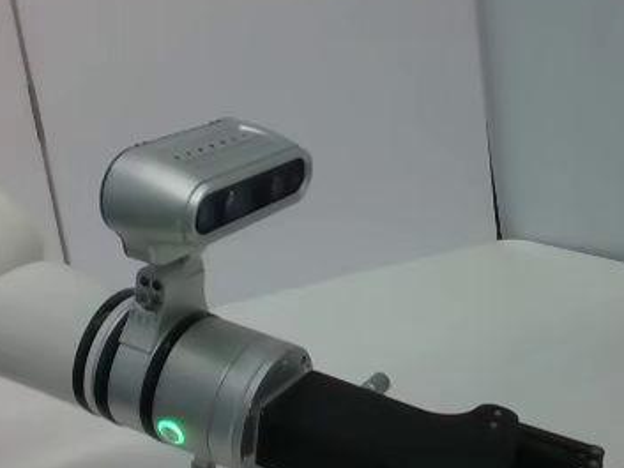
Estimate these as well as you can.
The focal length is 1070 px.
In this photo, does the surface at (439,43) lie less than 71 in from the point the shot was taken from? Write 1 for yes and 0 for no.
1
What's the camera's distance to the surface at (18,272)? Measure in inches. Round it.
19 in.
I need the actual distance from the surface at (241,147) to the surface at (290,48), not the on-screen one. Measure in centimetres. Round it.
49 cm.
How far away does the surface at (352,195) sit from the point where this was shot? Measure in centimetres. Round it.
97 cm.
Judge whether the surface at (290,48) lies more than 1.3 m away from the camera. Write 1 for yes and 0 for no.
0
